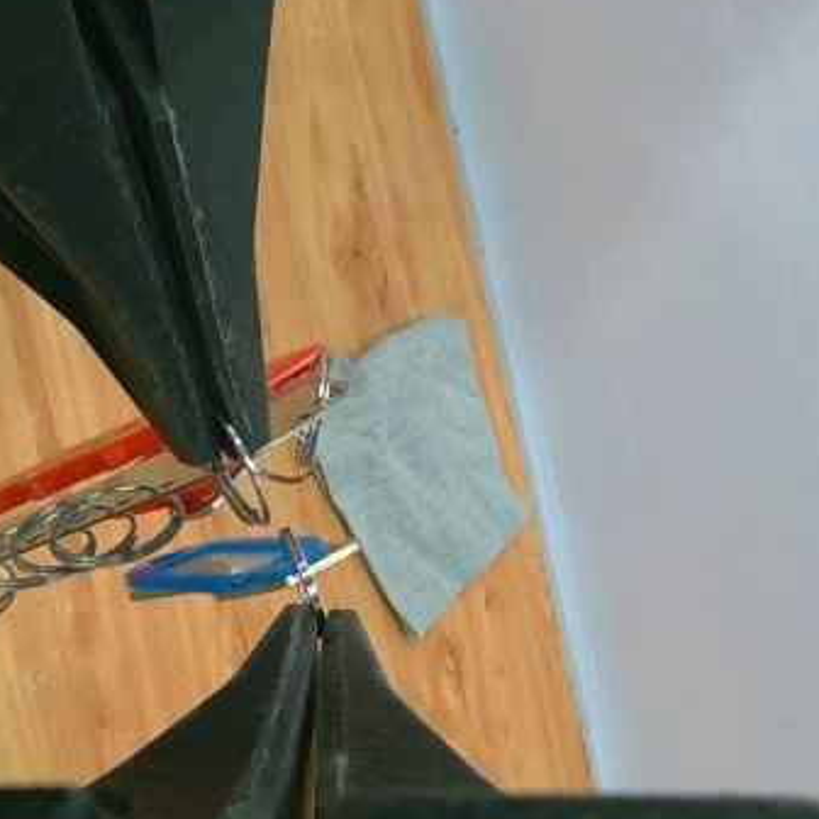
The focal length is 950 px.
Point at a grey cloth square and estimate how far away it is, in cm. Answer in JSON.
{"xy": [413, 476], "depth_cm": 69.1}
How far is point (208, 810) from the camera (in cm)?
7.3
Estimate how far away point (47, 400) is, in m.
0.516
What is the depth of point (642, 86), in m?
0.734
